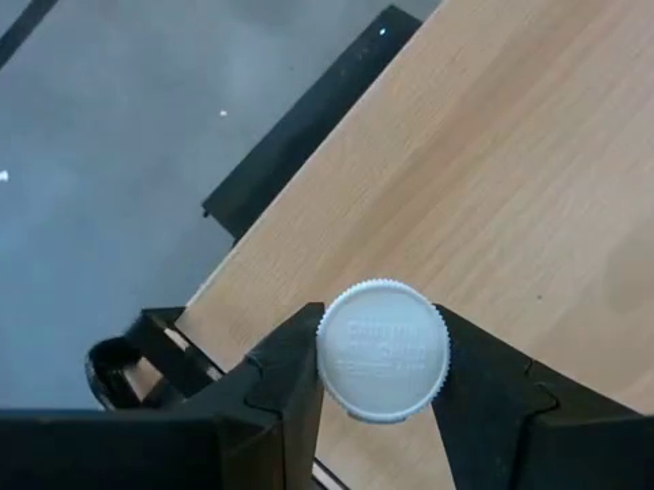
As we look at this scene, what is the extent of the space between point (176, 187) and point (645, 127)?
123.0cm

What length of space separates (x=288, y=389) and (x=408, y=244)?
0.118 metres

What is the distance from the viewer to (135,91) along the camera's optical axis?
1.303m

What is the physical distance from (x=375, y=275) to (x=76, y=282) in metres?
1.328

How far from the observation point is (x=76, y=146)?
1.316m

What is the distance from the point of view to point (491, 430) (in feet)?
0.226

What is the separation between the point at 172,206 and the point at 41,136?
476 millimetres

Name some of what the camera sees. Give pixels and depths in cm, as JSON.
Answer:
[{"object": "white ribbed cap", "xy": [382, 357], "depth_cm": 8.6}]

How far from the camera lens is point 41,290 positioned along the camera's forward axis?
4.230 feet

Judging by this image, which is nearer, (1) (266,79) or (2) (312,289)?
(2) (312,289)

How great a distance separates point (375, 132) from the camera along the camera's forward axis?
7.08 inches

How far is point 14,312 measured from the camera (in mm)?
1296

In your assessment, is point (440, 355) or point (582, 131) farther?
point (582, 131)

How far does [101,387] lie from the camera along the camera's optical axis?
1.003 feet

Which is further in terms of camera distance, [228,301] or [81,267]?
[81,267]

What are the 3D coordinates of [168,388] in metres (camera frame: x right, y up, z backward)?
(-0.113, -0.103, -0.318)

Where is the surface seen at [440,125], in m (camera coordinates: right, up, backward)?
(0.046, 0.048, -0.176)

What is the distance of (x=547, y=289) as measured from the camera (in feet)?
0.536
